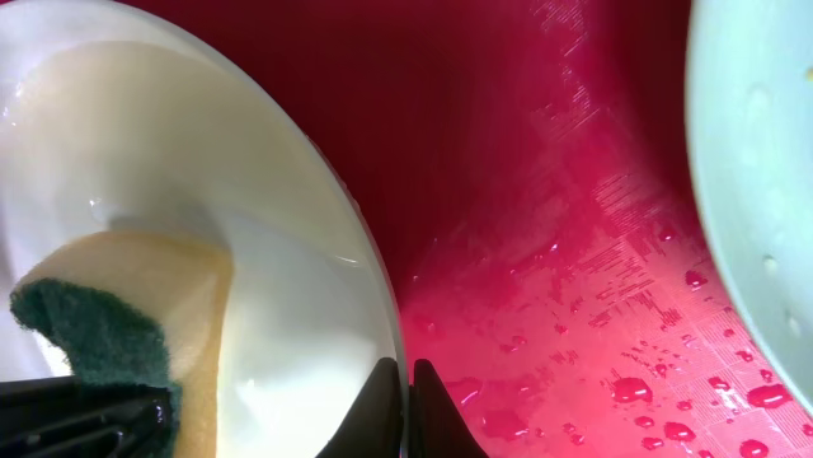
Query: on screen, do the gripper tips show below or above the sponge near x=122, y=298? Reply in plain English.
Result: The gripper tips appear below the sponge near x=122, y=298 in the frame.
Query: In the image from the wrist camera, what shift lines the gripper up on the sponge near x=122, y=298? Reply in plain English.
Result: For the TCP to aim directly at the sponge near x=122, y=298, the required in-plane correction is 7cm left and 1cm up.
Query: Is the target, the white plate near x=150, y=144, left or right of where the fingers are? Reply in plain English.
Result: To grasp the white plate near x=150, y=144, the jaws have to slide left.
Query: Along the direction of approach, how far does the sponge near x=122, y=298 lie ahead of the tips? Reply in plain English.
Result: Along the gripper's pointing direction, the sponge near x=122, y=298 lies ahead of the fingertips by 1cm.
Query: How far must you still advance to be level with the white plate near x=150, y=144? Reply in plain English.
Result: The gripper's remaining advance to be level with the white plate near x=150, y=144 is 5cm.
